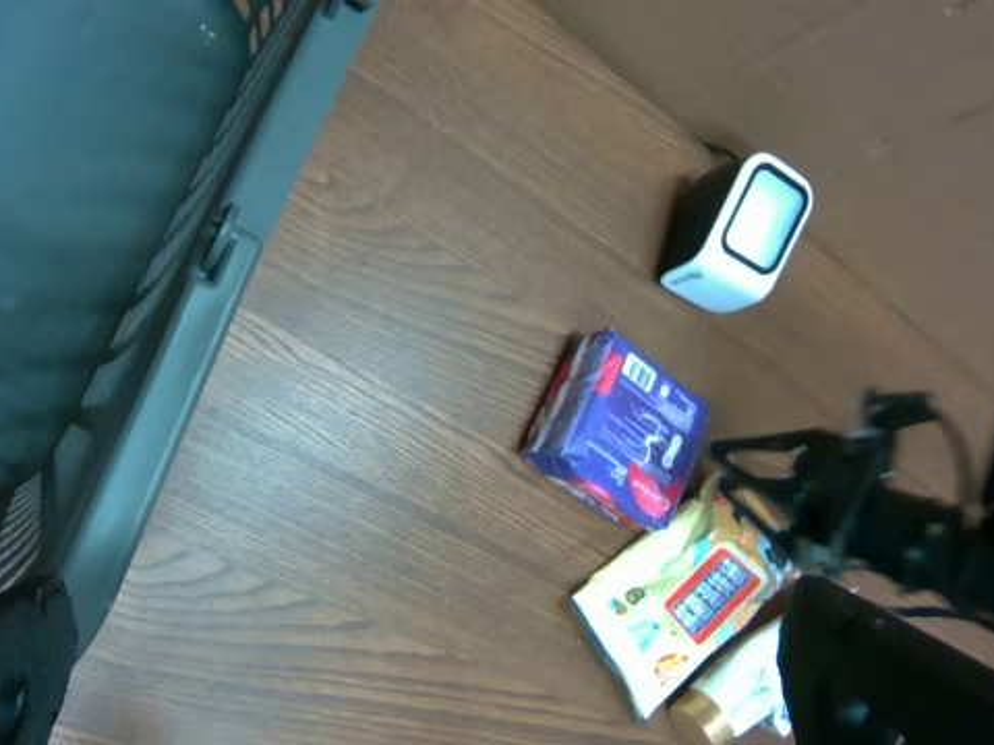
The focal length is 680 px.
need width of the white barcode scanner
No need to be exact. -> 0.11 m
